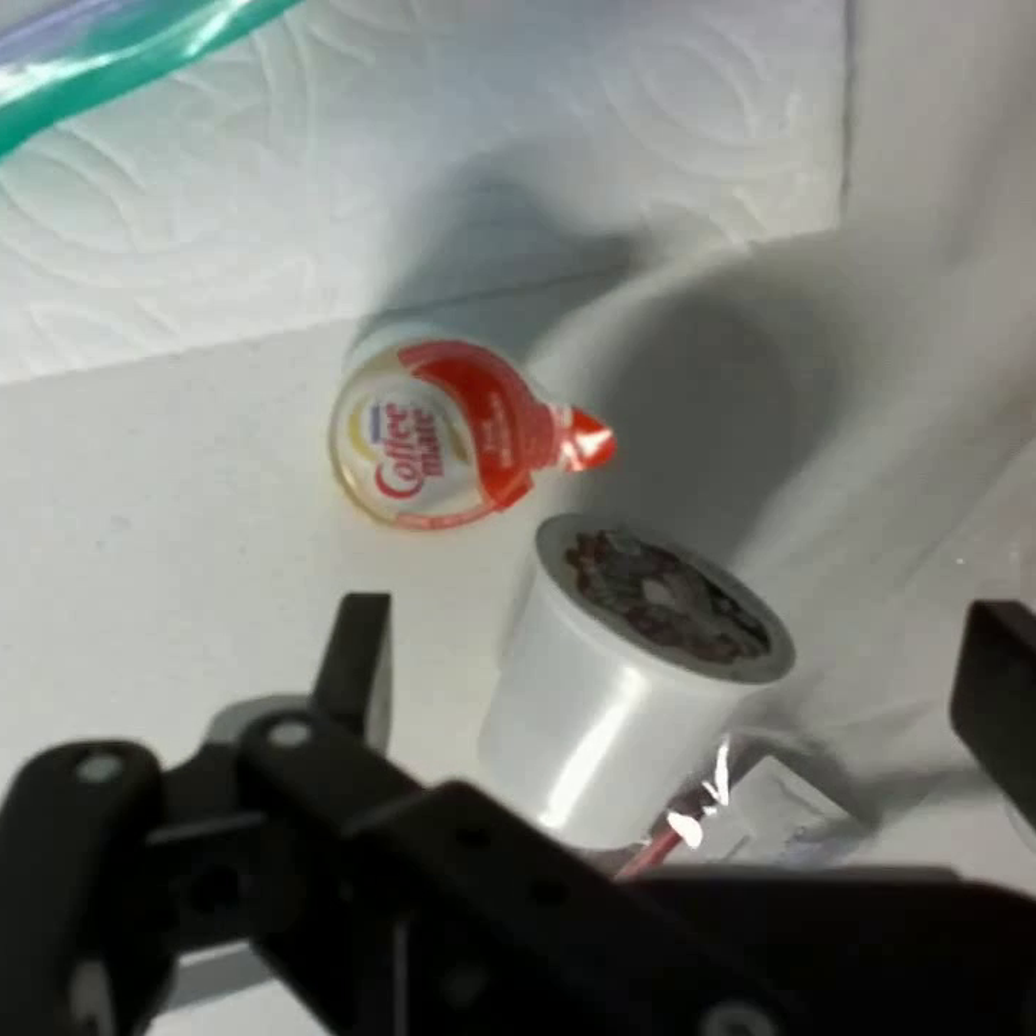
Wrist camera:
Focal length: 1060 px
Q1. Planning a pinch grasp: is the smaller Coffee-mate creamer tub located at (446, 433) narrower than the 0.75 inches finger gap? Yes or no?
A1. No.

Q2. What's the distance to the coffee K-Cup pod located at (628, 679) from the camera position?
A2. ~7 inches.

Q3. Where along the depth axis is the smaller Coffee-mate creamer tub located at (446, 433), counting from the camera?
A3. ~7 inches.

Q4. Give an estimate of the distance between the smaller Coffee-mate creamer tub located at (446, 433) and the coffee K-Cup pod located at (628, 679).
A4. ~2 inches.

